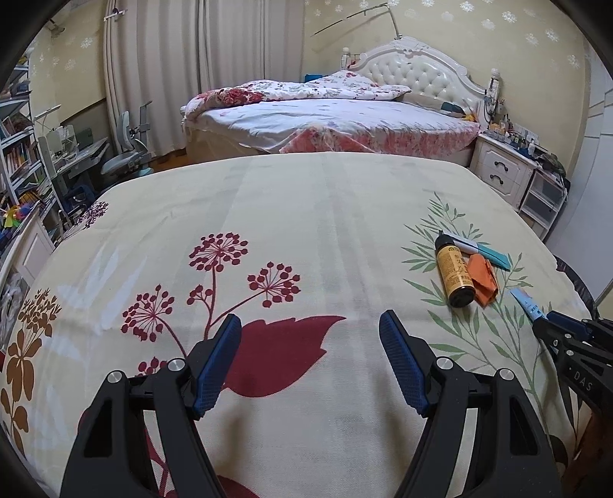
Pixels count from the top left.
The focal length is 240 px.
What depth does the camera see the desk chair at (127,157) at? The camera is 56.5 inches from the desk chair at (127,157).
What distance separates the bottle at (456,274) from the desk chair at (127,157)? That's roughly 90.3 inches.
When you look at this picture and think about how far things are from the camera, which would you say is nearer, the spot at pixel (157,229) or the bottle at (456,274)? Should be the bottle at (456,274).
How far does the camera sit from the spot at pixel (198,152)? Maybe 64.1 inches.
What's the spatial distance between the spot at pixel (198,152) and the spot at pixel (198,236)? About 71.5 inches, straight-line.
